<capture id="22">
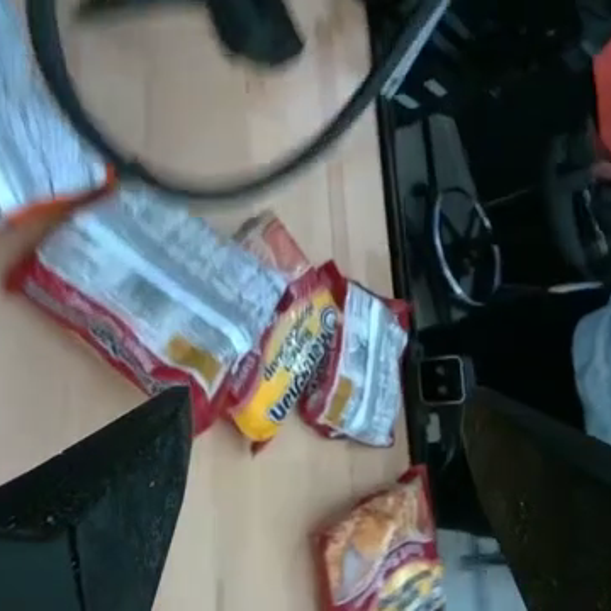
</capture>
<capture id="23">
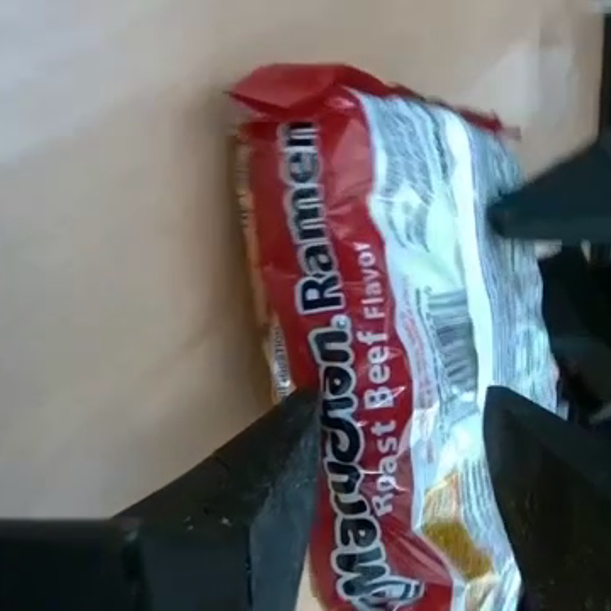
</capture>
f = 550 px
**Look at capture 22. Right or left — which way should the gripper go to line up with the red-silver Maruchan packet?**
left

